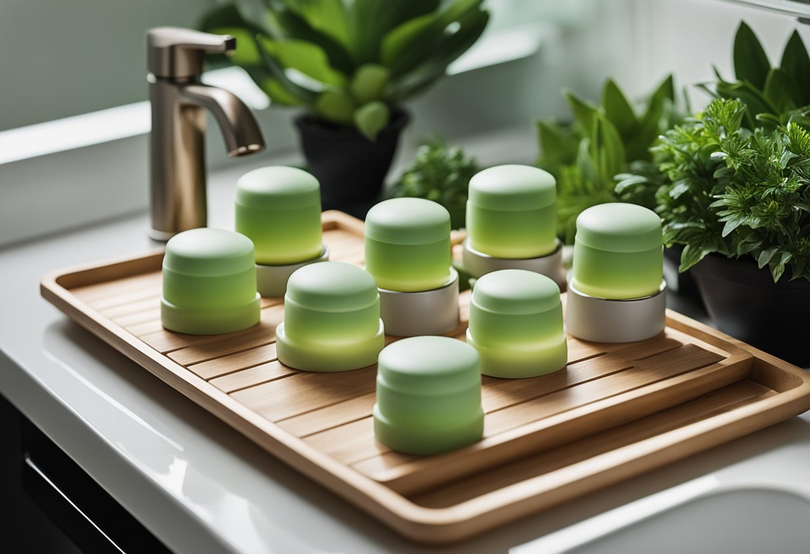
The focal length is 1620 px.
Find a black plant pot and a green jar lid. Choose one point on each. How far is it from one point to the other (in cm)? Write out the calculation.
Black plant pot: at (349, 161), depth: about 139.7 cm
Green jar lid: at (429, 365), depth: about 97.5 cm
Gap across the image: about 16.5 cm
Depth gap = 139.7 - 97.5 = 42.2 cm
Distance = sqrt(gap across the image^2 + depth gap^2) = sqrt(16.5^2 + 42.2^2) = 45.3 cm
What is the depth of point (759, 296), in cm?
112.0
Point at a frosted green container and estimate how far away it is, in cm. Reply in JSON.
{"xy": [427, 395], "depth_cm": 97.6}
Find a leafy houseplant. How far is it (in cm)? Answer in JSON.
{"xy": [602, 148], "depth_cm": 126.9}
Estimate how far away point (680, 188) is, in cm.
113.1
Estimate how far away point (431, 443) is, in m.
0.99
